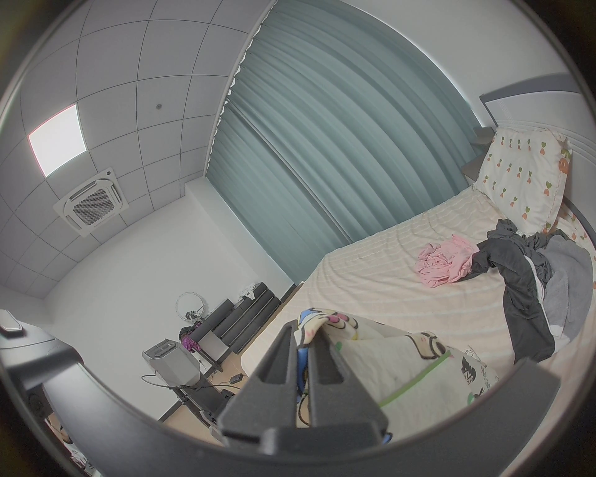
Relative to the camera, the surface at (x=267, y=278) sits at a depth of 291.6 cm.
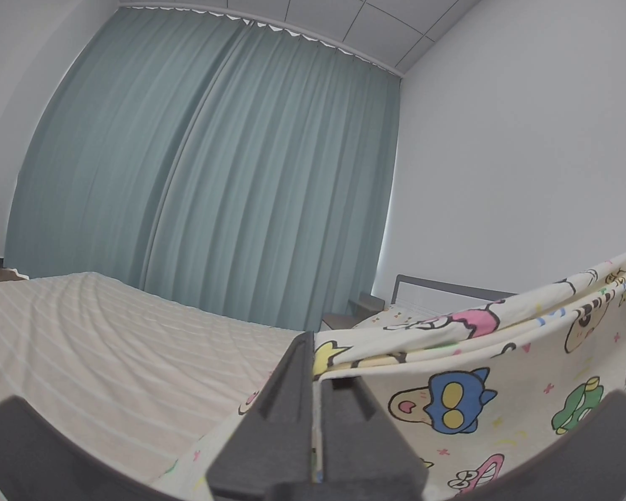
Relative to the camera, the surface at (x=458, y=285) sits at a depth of 94.0 cm.
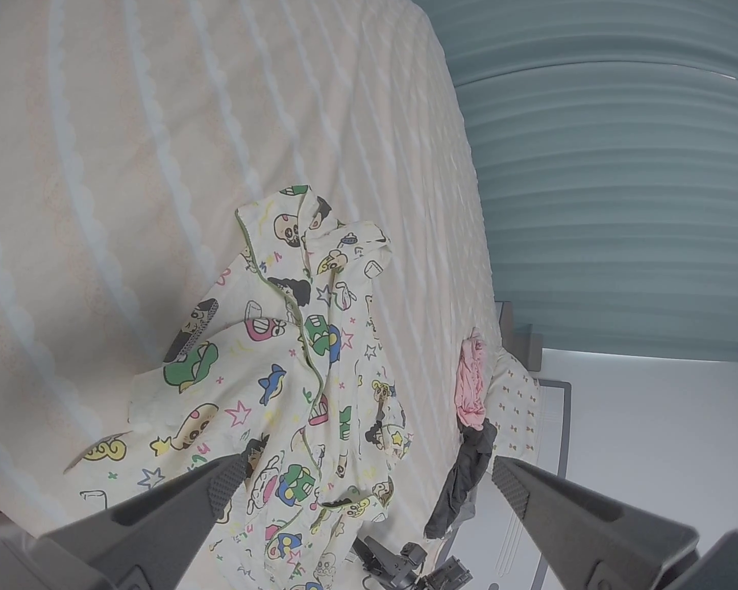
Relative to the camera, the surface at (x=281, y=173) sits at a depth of 28.2 cm.
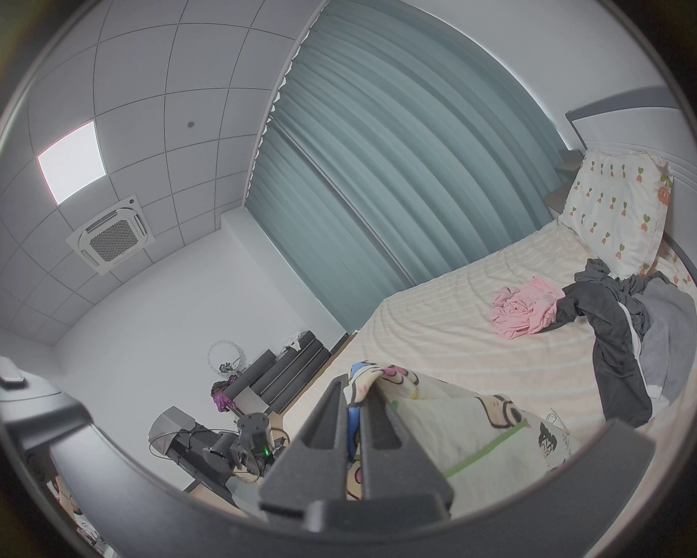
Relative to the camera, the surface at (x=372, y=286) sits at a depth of 223.1 cm.
